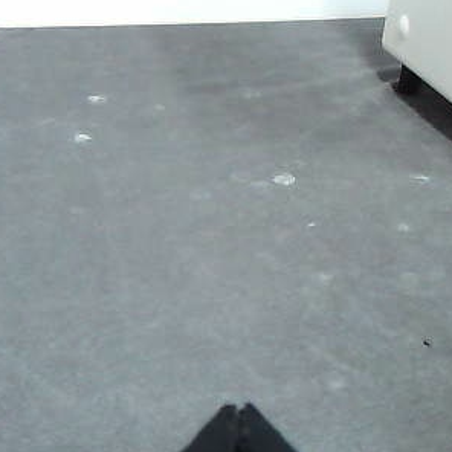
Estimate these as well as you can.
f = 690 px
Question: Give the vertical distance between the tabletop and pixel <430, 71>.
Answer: Its height is 3.7cm.

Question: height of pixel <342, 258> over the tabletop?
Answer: It's 0.0cm up.

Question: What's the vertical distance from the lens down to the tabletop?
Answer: The camera is at 21.2cm.

